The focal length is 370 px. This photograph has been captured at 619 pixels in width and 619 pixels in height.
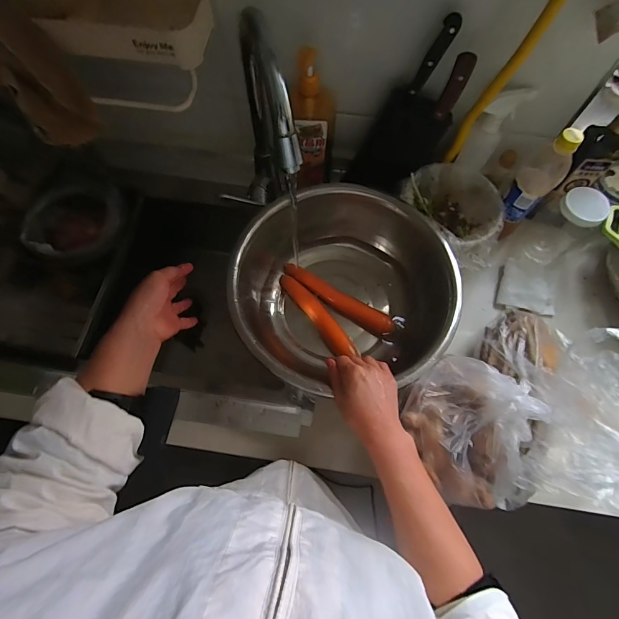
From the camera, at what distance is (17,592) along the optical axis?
18.6cm

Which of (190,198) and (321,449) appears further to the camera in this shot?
(190,198)

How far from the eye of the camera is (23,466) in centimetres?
31.1

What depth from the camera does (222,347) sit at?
2.649ft

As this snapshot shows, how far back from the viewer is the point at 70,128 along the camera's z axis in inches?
20.83

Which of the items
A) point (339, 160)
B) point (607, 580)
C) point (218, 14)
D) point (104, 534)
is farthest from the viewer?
point (607, 580)

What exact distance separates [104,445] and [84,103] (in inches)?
19.11

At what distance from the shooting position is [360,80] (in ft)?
2.903

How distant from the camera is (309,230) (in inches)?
25.05

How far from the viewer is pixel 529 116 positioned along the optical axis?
625mm

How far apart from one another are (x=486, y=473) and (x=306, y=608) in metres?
0.334

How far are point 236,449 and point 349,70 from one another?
0.884m

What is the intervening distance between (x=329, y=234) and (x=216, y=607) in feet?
1.750

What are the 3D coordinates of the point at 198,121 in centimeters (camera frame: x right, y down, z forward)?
(-23.6, -39.9, 77.7)

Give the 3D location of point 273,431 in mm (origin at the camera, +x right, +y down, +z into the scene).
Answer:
(-59, 198, 593)

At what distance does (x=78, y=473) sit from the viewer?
0.329 m

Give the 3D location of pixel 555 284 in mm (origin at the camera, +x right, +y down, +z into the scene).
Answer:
(445, -45, 665)

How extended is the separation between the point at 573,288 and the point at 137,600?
2.554 feet

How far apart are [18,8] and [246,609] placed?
2.201ft

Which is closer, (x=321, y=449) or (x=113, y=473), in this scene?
(x=113, y=473)

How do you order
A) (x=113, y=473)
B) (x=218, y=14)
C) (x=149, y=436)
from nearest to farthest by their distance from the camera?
(x=113, y=473), (x=149, y=436), (x=218, y=14)

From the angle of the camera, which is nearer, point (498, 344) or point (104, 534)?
point (104, 534)

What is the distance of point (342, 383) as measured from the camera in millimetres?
471
